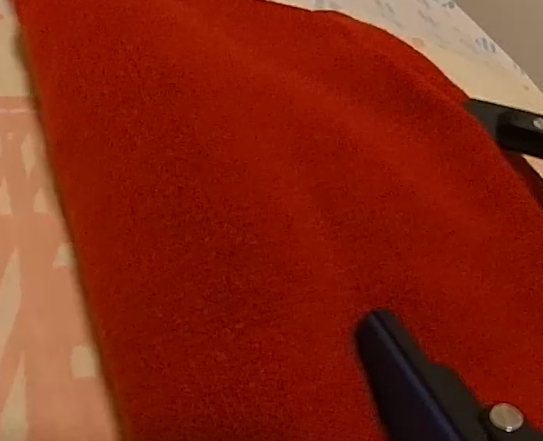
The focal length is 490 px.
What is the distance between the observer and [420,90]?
0.191 metres

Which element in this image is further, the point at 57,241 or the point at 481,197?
the point at 481,197

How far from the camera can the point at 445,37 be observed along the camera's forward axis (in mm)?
454

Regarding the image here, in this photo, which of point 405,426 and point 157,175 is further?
point 157,175

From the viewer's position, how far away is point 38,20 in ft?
0.497

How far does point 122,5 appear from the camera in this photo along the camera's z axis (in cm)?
14.7

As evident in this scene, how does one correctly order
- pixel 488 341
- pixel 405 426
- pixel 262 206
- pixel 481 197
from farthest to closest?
pixel 481 197, pixel 488 341, pixel 262 206, pixel 405 426

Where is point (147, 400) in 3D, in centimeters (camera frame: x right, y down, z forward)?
(-2.6, 4.0, 10.0)

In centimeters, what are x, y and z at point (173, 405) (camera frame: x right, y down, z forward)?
(-1.9, 4.0, 9.7)

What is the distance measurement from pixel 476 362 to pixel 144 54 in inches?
5.32

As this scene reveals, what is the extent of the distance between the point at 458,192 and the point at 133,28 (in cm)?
12.7

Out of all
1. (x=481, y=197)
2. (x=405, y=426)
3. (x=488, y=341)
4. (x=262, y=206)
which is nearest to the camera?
(x=405, y=426)

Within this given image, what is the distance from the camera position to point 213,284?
0.105m

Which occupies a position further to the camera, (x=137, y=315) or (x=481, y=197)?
(x=481, y=197)

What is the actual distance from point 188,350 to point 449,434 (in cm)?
5.6

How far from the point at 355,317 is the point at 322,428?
3.4 centimetres

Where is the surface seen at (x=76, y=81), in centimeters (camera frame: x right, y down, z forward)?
(-5.8, -4.2, 13.4)

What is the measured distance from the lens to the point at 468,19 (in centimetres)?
59.1

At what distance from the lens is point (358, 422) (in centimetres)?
9.6

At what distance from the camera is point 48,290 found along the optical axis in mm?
117

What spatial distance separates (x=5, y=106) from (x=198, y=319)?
113 millimetres

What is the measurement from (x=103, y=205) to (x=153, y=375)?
0.151 feet

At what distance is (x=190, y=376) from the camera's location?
0.098 metres
